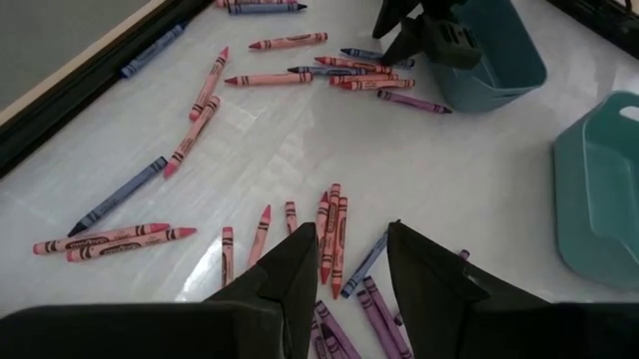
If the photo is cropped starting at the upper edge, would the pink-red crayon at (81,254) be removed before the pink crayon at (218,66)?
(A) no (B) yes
A
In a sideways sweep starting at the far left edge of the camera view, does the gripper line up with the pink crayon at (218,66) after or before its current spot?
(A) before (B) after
A
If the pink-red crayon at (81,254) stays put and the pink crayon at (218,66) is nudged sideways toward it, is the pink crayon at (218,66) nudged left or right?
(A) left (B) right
A
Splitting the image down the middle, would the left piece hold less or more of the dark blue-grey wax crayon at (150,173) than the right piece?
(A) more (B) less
A
